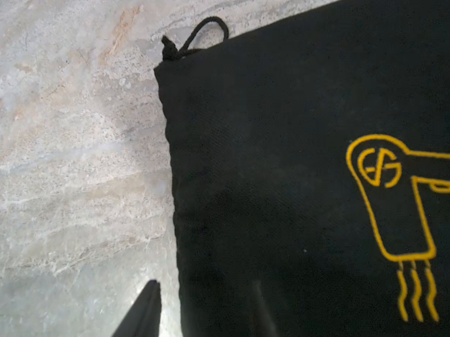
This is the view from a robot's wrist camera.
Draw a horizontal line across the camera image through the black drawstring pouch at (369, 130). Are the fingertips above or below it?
below
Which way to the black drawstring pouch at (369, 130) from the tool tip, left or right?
right
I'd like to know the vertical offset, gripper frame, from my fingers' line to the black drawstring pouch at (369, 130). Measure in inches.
up by 1.8 inches
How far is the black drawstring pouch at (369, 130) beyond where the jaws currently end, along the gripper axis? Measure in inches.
1.9 inches
